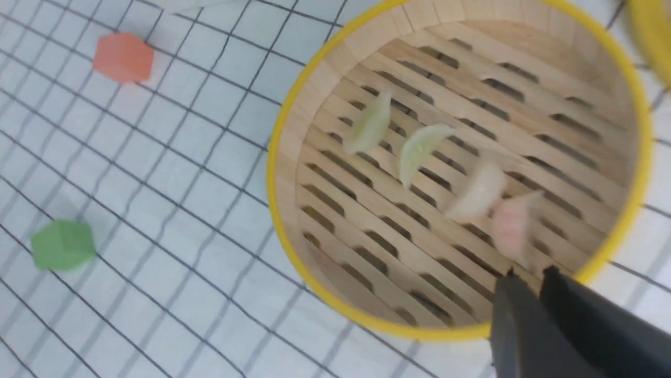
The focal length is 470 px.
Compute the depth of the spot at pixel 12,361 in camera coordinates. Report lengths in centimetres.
45.1
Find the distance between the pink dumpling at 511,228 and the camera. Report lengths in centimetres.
27.3
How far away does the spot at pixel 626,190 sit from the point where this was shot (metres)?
0.255
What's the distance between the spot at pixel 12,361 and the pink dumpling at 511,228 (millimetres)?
469
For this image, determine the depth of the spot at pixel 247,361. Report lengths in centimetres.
36.3
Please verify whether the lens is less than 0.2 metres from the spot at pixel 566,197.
no
